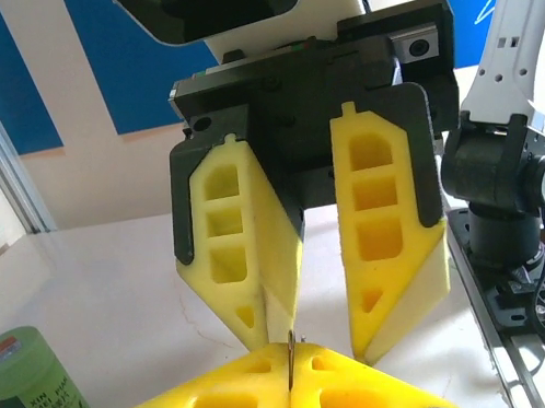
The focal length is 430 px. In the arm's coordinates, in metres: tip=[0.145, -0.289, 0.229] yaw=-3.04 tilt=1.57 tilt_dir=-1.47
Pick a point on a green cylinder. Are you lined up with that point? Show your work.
Green cylinder: pixel (18, 372)
Spot straight below the gripper: below the image
Gap right in the image ≈ -0.226 m
Gap up in the image ≈ 0.150 m
Image right, in the arm's axes = (cos(yaw), sin(yaw)) = (cos(-3.04), sin(-3.04)) = (-0.995, -0.101)
Image up, in the arm's axes = (-sin(yaw), cos(yaw)) = (0.101, -0.995)
Move = gap right · image right + gap up · image up = -0.226 · (-0.995, -0.101) + 0.150 · (0.101, -0.995) = (0.240, -0.126) m
Target = tip + move = (0.145, -0.289) + (0.240, -0.126) = (0.385, -0.415) m
Distance to move = √(0.240² + (-0.126)²) = 0.271 m
Lined up (within 0.02 m)? 0.271 ≥ 0.02, so no
